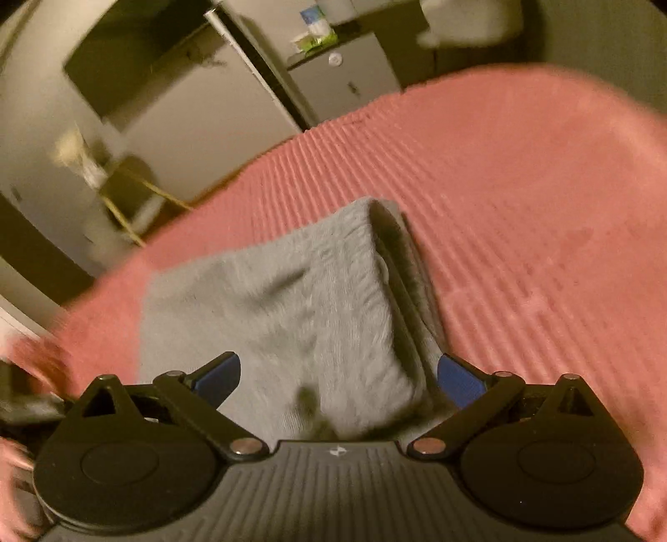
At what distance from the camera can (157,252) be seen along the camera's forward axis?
57.4 cm

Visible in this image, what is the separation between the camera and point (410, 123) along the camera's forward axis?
391 mm

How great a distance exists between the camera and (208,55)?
1.224 meters

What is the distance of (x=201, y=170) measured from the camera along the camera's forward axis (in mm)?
1782

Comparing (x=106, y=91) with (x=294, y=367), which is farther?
(x=106, y=91)

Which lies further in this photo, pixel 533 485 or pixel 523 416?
pixel 523 416

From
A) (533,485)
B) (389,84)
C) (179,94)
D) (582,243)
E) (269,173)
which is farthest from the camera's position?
(179,94)

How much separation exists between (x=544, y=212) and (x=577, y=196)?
3.9cm

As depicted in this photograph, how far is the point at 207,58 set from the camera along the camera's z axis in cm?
123.9

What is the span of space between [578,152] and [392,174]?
21.3 cm

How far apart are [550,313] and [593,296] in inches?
1.45

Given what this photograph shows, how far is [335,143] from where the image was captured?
45.2 cm

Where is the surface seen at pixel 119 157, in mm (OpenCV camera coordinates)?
(-1441, -825, 1554)

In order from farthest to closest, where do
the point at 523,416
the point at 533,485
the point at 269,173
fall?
the point at 269,173 → the point at 523,416 → the point at 533,485

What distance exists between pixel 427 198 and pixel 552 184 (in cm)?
12.5

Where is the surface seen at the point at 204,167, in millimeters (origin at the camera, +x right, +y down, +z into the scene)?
(-863, -738, 1766)

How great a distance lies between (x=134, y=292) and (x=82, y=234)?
2219mm

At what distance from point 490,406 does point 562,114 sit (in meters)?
0.375

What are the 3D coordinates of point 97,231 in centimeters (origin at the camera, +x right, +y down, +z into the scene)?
(-180.2, -38.9, 179.4)

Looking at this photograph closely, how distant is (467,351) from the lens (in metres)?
0.195

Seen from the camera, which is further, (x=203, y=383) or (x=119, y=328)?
(x=119, y=328)

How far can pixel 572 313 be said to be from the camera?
0.168m

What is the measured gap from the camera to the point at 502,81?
0.357 meters
